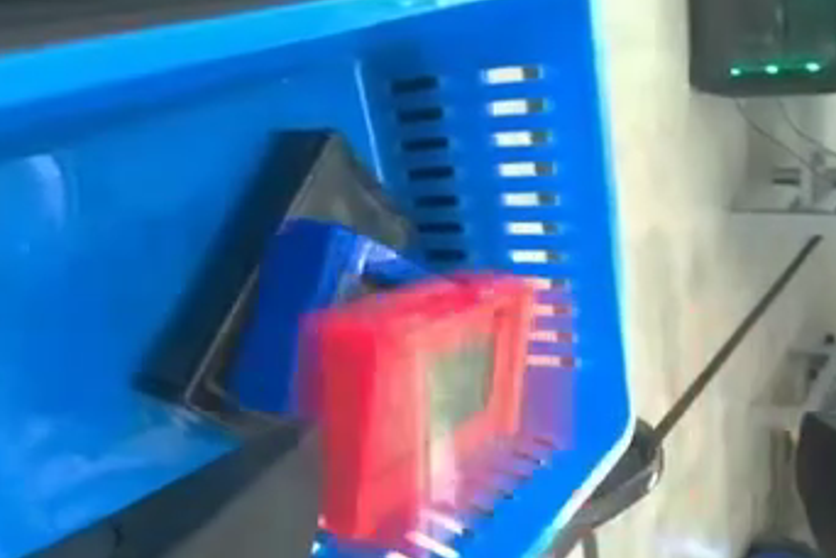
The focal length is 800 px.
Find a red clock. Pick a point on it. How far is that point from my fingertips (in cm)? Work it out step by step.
Where the fingertips would meet: pixel (572, 451), depth ≈ 11.0 cm
Red clock: pixel (414, 356), depth ≈ 14.7 cm
Forward = object depth - fingertip depth = 14.7 - 11.0 = 3.7 cm
Right of the fingertips ≈ -2.6 cm
Down from the fingertips ≈ -1.1 cm
Total distance = √(forward² + right² + down²) = √(3.7² + (-2.6)² + (-1.1)²) = 4.7 cm
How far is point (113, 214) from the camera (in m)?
0.144
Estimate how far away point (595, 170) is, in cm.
18.2
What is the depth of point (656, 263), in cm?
236.9
